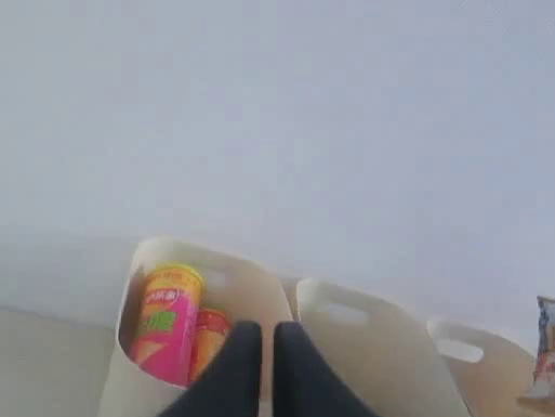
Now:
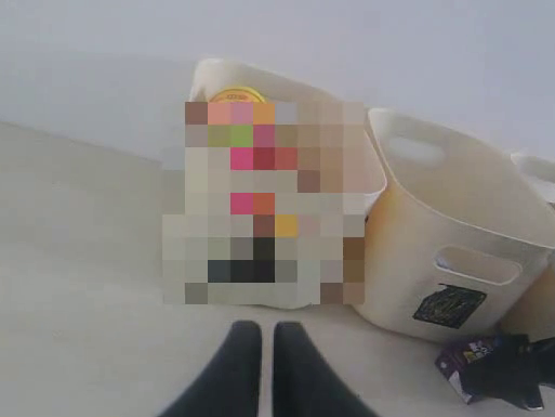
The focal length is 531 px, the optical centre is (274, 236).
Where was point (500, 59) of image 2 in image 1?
[411, 241]
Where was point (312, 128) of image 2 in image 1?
[244, 298]
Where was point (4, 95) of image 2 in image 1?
out of view
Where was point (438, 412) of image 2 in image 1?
out of view
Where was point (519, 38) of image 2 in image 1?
[427, 225]
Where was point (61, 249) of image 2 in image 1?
out of view
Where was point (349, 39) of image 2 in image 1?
[278, 223]
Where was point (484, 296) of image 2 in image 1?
out of view
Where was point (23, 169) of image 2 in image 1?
out of view
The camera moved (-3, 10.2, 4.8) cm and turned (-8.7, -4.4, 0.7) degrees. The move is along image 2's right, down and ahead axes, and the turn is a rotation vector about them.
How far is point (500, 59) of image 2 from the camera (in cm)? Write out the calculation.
Same point in image 1: (411, 241)
Lens distortion: small
With the camera's turn undone = (411, 241) rotated by (8.7, 4.4, -0.7) degrees = (457, 157)
Parallax in y = 157 - 59 = 98 px
Pixels from centre = 157 - 236 = -79 px
Depth = (focal length * move down - pixels from centre * move ahead) / parallax = (531 * 10.2 - (-79) * 4.8) / 98 = (5416.2 - (-379.2)) / 98 = 5795.4 / 98 = 59.1 cm
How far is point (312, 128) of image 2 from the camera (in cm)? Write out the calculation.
Same point in image 1: (244, 298)
Lens distortion: small
With the camera's turn undone = (244, 298) rotated by (8.7, 4.4, -0.7) degrees = (285, 217)
Parallax in y = 217 - 128 = 89 px
Pixels from centre = 217 - 236 = -19 px
Depth = (focal length * move down - pixels from centre * move ahead) / parallax = (531 * 10.2 - (-19) * 4.8) / 89 = (5416.2 - (-91.2)) / 89 = 5507.4 / 89 = 61.9 cm
